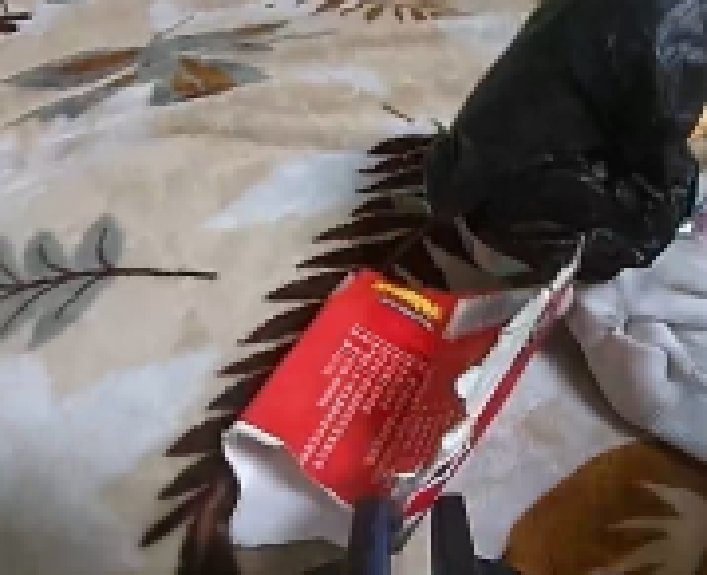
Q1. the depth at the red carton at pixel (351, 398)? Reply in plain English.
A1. Depth: 15.5 centimeters.

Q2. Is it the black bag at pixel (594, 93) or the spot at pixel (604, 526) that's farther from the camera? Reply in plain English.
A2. The more distant is the spot at pixel (604, 526).

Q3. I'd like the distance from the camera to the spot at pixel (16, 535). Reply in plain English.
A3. I'd say 13.8 centimeters.

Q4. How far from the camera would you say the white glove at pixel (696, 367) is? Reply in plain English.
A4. Close to 16.5 centimeters.

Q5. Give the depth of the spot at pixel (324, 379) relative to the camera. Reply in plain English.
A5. Around 15.7 centimeters.

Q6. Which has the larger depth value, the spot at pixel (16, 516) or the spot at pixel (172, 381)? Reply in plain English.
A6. The spot at pixel (172, 381) lies farther out.

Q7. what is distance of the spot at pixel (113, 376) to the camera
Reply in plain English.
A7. I'd estimate 17.7 centimeters.

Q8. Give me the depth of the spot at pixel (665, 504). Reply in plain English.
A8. 16.1 centimeters, roughly.

